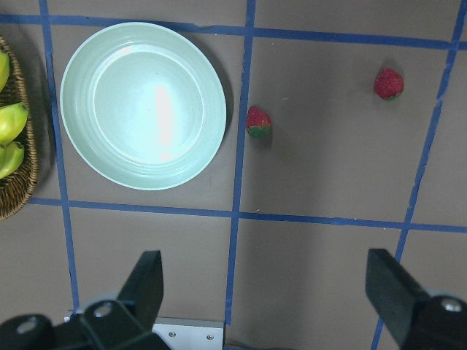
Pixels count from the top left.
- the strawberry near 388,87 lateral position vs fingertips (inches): right 6
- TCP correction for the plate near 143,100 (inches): left 5, up 3
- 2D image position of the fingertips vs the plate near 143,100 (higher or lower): lower
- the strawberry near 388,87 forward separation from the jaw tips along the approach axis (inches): 10
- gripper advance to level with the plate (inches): 11
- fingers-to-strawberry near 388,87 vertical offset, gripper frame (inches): up 3
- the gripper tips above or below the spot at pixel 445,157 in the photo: below
